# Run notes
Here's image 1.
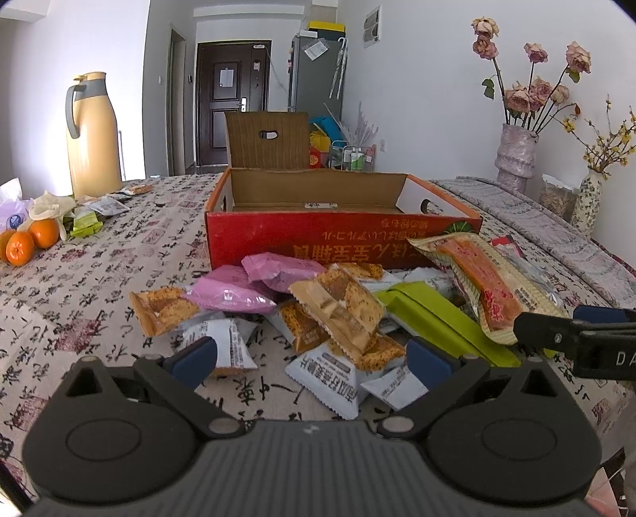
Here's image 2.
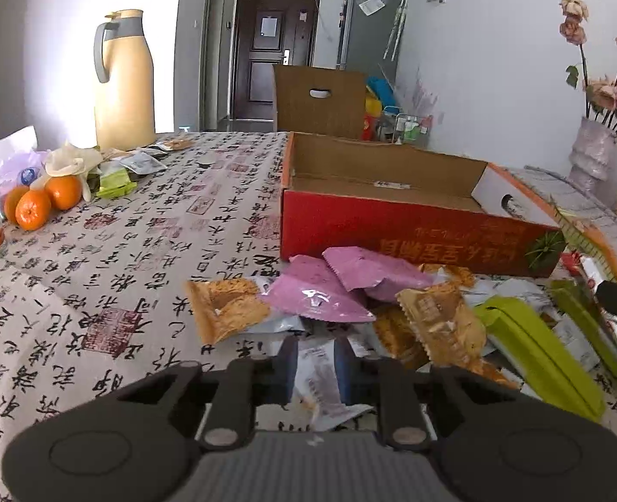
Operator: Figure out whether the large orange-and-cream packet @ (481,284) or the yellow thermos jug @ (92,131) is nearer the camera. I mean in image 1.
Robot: The large orange-and-cream packet
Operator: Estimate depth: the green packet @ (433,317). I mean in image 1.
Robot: ~21.0 cm
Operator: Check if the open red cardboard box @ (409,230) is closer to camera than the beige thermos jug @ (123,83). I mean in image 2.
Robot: Yes
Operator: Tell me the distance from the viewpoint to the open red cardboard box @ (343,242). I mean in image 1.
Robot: ~30.9 cm
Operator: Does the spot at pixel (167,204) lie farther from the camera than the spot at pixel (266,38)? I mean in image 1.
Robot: No
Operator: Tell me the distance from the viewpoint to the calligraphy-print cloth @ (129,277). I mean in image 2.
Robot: ~25.3 cm
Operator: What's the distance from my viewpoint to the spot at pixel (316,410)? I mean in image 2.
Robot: ~16.7 cm
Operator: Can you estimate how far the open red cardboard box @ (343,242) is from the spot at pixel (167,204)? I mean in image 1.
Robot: ~37.6 cm
